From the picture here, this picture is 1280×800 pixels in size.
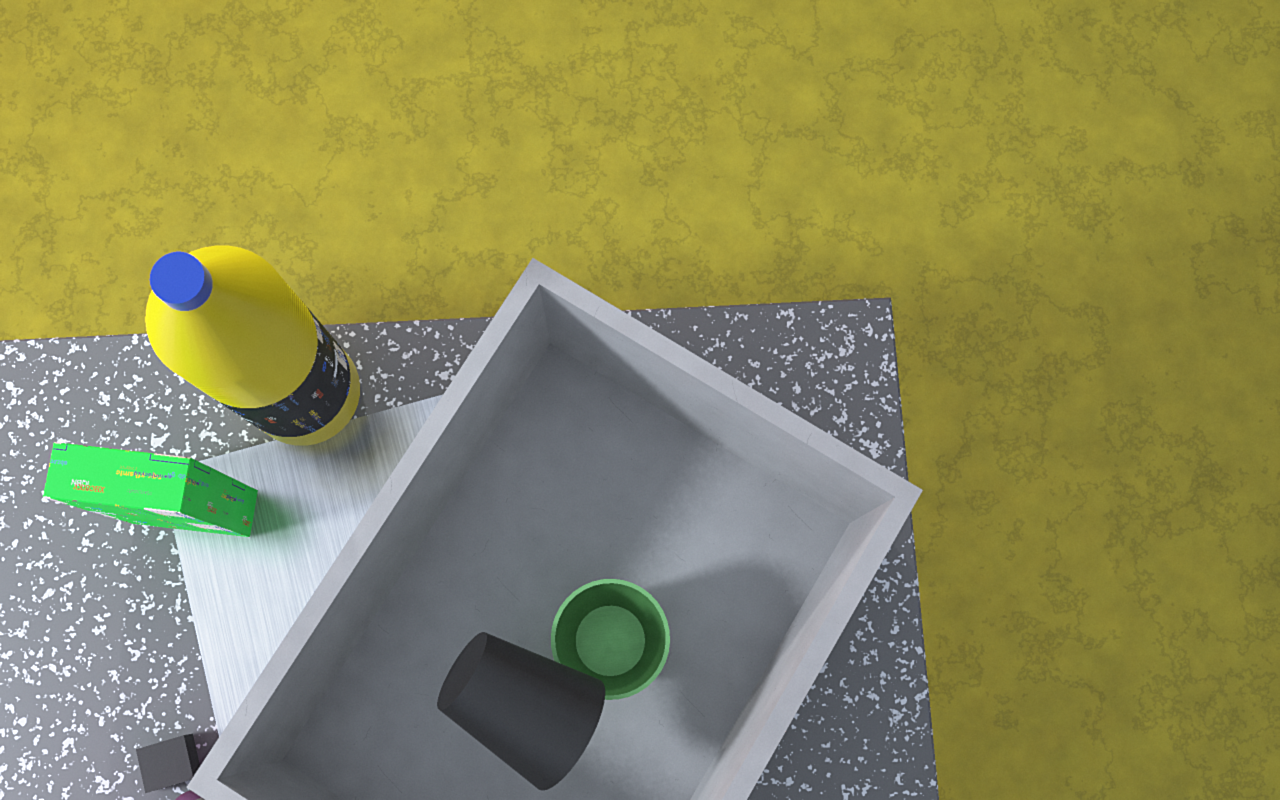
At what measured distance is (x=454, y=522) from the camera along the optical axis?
3.343 ft

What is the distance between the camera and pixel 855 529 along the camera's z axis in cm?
96.6

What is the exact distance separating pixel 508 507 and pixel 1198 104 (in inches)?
55.52

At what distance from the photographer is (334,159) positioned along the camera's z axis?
1.905 m

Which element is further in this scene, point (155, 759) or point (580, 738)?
point (155, 759)

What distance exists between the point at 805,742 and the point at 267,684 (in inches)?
15.85

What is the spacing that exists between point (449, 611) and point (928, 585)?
968mm

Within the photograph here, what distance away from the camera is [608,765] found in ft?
3.236

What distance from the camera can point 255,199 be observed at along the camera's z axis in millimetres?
1891

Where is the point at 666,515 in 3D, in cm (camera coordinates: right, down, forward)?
(2.0, 8.9, 102.4)

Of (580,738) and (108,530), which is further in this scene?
(108,530)

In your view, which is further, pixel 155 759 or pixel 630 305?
pixel 630 305

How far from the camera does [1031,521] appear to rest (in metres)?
1.826

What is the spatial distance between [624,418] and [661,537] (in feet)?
0.320

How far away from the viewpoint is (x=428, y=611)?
1.005m

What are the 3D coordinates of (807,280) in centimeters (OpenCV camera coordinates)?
(23.9, -17.0, 188.6)

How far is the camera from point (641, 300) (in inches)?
73.80
